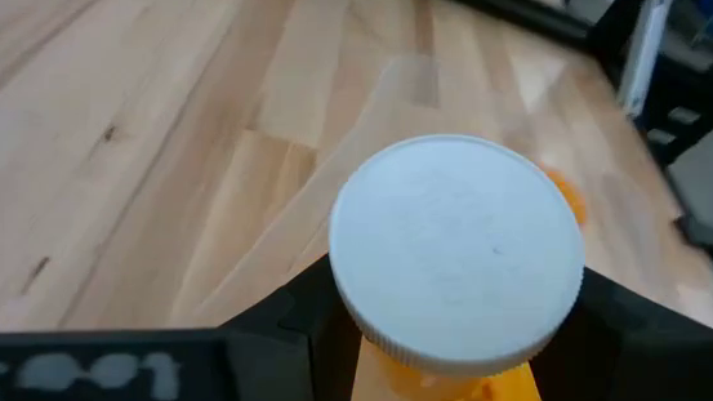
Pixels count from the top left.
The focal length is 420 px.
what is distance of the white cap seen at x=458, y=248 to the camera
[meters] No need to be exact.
0.07 m.
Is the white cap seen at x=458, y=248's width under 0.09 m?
Yes.
